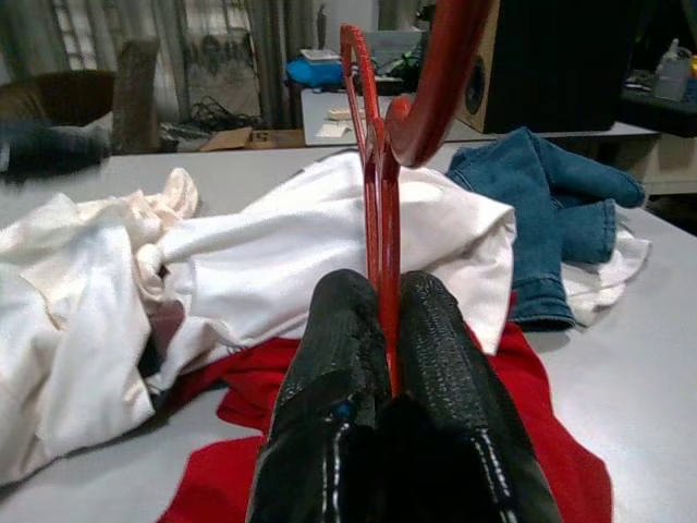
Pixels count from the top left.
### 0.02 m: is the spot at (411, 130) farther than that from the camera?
Yes.

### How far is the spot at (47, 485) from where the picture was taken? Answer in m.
0.218

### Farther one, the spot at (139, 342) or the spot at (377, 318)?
spot at (139, 342)

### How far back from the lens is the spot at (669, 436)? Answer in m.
0.242

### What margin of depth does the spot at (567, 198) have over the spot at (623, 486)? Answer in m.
0.249

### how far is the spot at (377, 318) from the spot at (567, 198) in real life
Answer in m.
0.456

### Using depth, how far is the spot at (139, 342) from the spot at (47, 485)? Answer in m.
0.077

